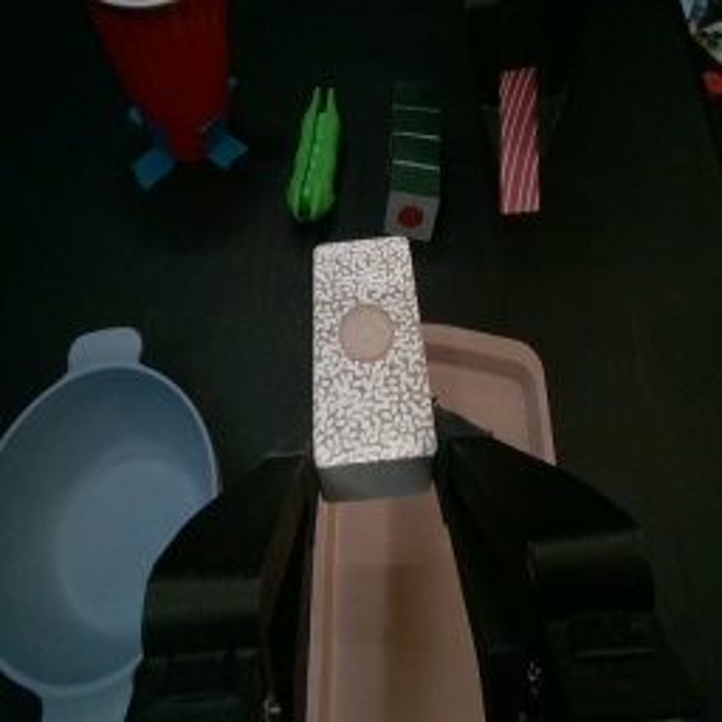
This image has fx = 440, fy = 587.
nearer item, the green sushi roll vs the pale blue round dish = The pale blue round dish
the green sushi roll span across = 3 centimetres
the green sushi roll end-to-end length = 10 centimetres
